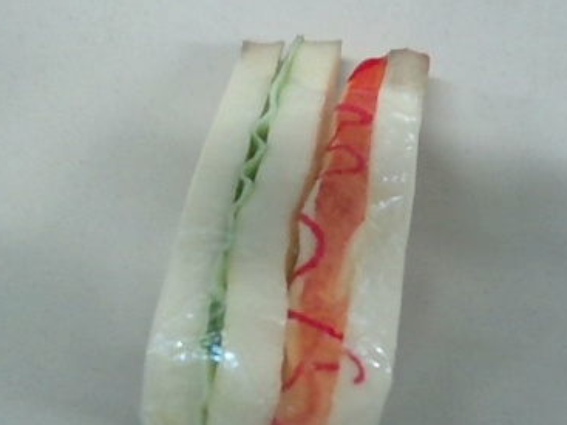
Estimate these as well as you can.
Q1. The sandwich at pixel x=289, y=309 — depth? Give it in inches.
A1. I'd estimate 4.8 in.

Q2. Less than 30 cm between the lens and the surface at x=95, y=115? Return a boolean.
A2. true

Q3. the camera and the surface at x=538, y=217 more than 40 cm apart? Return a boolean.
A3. false

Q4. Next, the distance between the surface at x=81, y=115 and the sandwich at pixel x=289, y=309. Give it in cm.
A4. About 11.3 cm, straight-line.

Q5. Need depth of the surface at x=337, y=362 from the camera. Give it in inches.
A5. I'd estimate 4.7 in.

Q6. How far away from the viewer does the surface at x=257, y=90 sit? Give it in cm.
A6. About 15.8 cm.

